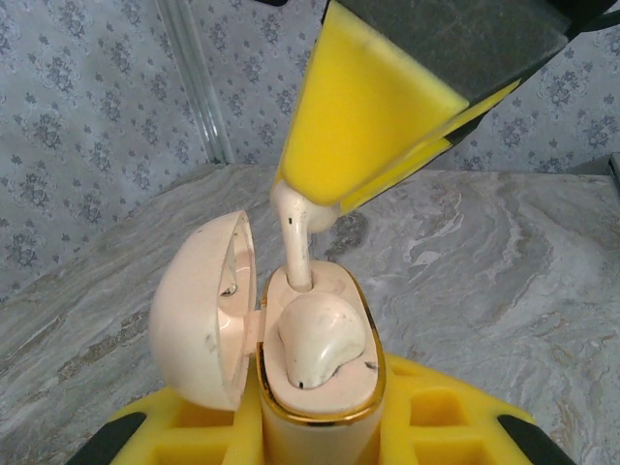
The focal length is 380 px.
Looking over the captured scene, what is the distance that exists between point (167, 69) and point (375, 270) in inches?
23.20

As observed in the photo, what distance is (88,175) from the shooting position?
60.7cm

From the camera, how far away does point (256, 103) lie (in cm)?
76.8

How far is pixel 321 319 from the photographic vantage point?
61 millimetres

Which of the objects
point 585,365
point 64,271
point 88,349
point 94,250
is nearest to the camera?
point 585,365

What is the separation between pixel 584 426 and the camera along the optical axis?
25.4cm

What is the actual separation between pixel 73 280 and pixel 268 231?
0.884ft

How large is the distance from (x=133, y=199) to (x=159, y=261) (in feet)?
0.760

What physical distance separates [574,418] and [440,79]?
0.952ft

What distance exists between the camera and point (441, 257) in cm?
42.5

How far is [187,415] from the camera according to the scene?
0.065 meters

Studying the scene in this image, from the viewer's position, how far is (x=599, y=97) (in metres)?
0.533

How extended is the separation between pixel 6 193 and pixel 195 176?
30.6cm

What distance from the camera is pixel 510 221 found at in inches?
18.16

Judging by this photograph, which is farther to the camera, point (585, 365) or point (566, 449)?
point (585, 365)

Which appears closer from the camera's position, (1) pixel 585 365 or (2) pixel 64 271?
(1) pixel 585 365

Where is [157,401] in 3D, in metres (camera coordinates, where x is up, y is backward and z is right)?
(-0.030, -0.066, -0.028)

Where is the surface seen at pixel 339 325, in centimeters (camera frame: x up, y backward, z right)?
(-1.5, -6.1, 0.4)

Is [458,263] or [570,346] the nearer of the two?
[570,346]

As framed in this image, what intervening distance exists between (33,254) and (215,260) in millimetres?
613

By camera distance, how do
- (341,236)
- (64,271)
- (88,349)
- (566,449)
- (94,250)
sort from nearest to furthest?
(566,449), (88,349), (341,236), (64,271), (94,250)

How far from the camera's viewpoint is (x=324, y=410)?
0.055m

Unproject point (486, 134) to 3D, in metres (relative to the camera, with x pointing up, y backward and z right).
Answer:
(0.163, -0.622, 0.283)
